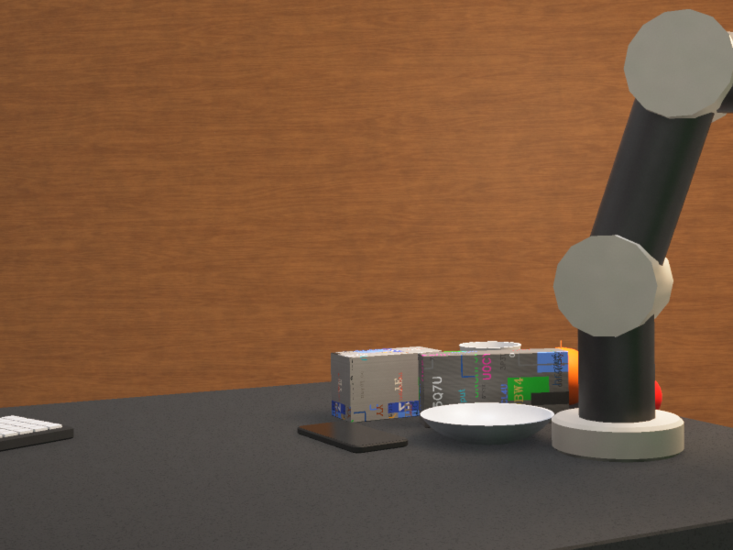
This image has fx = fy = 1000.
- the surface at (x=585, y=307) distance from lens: 40.0 inches
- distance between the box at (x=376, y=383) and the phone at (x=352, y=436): 6.1 inches
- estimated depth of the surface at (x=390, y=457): 41.0 inches
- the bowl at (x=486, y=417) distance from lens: 46.9 inches
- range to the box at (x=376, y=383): 49.7 inches
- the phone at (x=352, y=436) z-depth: 44.0 inches
